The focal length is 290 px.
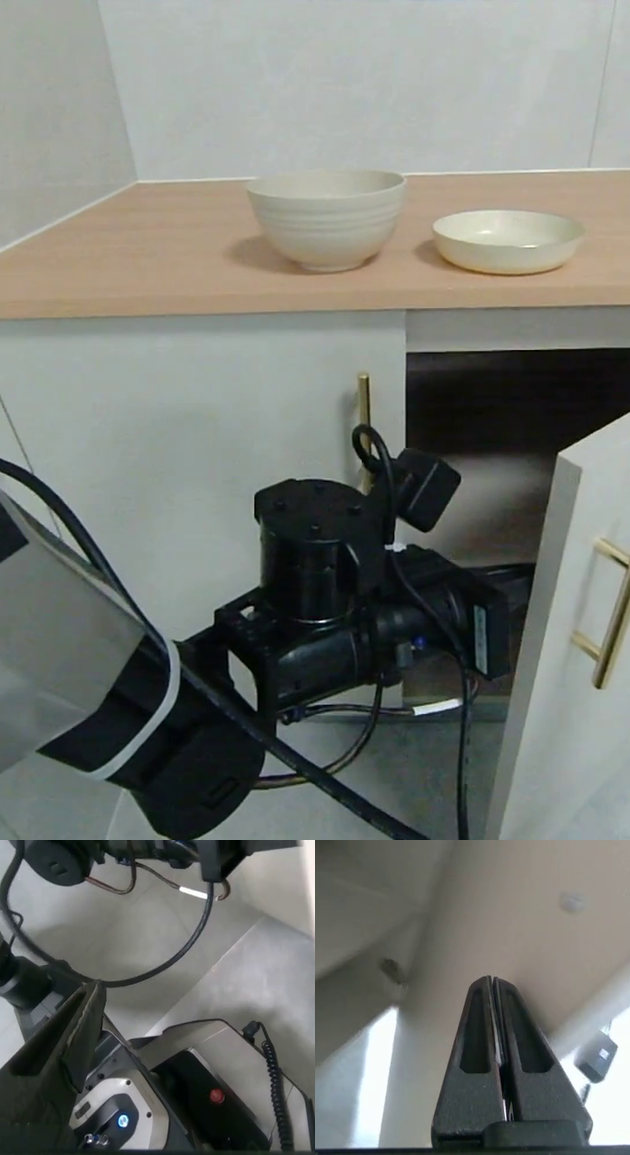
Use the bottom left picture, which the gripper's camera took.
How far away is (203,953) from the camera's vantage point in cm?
95.0

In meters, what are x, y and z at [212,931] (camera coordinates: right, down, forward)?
(0.179, -0.211, 0.913)

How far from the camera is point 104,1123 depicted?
0.427 metres

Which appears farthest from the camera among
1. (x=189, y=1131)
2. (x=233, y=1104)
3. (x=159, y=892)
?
(x=159, y=892)

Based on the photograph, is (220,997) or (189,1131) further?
(220,997)

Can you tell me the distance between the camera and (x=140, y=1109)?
0.399 meters

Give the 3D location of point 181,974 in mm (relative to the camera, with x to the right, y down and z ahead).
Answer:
(84, -77, 971)

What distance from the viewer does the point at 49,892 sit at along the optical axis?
2.286 feet

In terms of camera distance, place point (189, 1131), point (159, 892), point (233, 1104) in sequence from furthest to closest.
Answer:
1. point (159, 892)
2. point (233, 1104)
3. point (189, 1131)

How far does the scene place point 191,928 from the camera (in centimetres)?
87.7

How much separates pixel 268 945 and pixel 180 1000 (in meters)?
0.356

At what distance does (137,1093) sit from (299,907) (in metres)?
0.582

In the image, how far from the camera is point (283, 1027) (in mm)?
766

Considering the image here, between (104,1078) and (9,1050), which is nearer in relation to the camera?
(104,1078)

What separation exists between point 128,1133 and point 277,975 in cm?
63.8

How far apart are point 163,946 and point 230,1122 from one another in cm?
53.7

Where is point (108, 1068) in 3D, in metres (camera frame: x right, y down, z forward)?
(-0.073, 0.110, 0.465)

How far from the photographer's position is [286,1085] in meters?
0.505

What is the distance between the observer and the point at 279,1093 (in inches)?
19.55

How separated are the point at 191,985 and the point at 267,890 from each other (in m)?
0.414

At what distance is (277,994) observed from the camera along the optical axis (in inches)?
31.94

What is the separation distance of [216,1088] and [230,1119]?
6.3 cm

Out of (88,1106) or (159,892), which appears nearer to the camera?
(88,1106)
